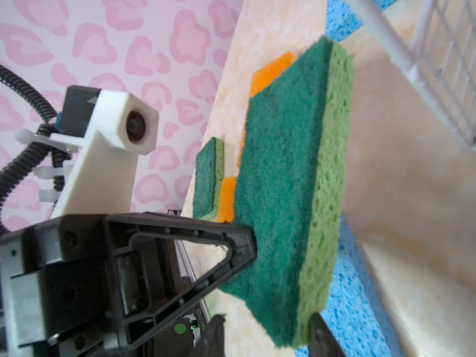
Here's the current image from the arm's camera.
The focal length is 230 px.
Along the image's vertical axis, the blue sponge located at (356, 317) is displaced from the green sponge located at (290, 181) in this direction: down.
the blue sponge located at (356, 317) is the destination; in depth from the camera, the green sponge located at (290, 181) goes farther
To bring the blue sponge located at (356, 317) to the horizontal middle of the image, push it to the left.
